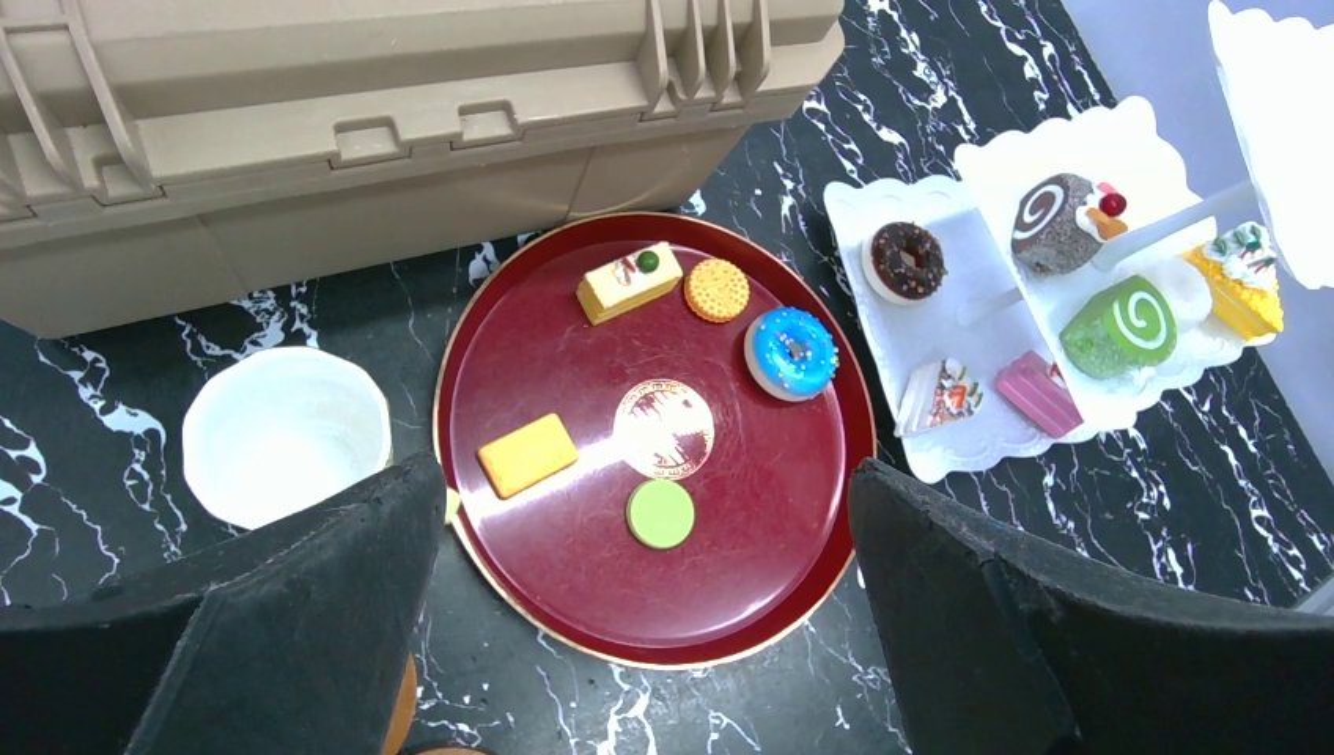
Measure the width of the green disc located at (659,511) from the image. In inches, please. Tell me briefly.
Edge to edge, the green disc located at (659,511) spans 1.7in.
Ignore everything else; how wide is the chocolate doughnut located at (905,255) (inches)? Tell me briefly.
The width across the chocolate doughnut located at (905,255) works out to 2.6in.
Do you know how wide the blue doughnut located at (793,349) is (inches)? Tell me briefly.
The width across the blue doughnut located at (793,349) works out to 2.6in.
